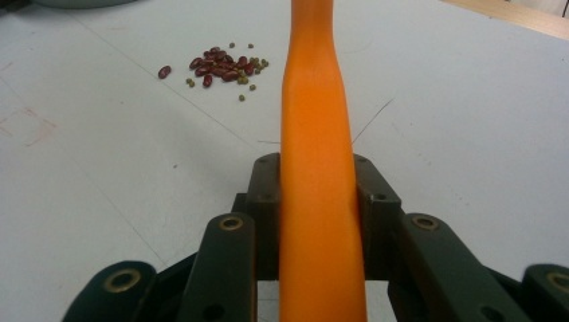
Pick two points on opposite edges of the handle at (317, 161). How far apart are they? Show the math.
Physical span ~ 2.3 cm
Endpoints: (281, 161), (353, 161)
Apparent span = 353 - 281 = 72 px
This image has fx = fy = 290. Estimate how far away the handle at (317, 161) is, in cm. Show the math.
Depth = focal length * physical span / apparent span = 290 * 2.3 / 72 = 9.3 cm
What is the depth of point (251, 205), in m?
0.08
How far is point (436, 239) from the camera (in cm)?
6.5
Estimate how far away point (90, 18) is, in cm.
31.8
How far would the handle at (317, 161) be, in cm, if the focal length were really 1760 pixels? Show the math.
Depth = focal length * physical span / apparent span = 1760 * 2.3 / 72 = 56.2 cm
